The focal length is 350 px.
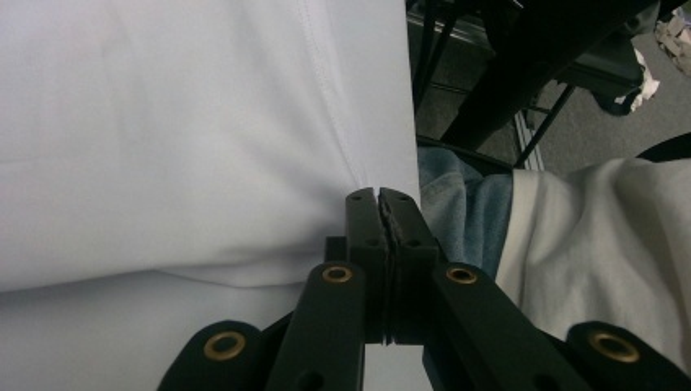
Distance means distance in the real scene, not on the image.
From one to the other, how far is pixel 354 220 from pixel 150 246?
50 millimetres

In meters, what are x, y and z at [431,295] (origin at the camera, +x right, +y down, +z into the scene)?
(0.017, 0.020, 0.069)

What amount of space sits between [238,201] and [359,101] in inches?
2.90

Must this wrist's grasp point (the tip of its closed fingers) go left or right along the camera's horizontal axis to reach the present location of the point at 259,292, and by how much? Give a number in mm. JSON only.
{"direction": "left", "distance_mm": 34}

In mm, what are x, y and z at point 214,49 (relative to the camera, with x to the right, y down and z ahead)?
(-47, -53, 128)

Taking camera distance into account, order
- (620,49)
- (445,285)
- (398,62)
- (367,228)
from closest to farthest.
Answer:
(445,285)
(367,228)
(398,62)
(620,49)

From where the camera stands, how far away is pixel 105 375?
0.287 ft

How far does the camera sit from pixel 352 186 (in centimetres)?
12.4

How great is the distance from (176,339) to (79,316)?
0.028 m

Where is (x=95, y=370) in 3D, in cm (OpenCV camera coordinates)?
(-6.2, 4.4, 8.7)

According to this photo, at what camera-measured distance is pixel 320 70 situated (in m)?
0.141

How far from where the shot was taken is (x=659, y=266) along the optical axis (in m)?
0.209

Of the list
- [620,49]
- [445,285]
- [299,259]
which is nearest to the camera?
[445,285]

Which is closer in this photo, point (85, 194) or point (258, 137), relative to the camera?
point (85, 194)

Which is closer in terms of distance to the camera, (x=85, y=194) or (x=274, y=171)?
(x=85, y=194)

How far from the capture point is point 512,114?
396 millimetres

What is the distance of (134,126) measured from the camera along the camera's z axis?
0.111 meters

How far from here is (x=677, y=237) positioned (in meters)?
0.203

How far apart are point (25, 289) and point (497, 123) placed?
0.424 metres

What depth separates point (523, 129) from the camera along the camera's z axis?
107.7 cm

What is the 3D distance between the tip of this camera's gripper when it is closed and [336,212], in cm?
1.3

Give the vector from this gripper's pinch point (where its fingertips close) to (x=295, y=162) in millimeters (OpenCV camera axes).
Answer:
(-26, -17, -3)

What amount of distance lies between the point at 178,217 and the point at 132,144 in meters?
0.038

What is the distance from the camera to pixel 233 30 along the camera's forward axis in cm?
13.2

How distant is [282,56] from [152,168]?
0.228 feet

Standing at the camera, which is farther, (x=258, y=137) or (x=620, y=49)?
(x=620, y=49)

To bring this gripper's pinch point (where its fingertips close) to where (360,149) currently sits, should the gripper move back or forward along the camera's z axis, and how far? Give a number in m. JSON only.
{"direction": "forward", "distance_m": 0.025}
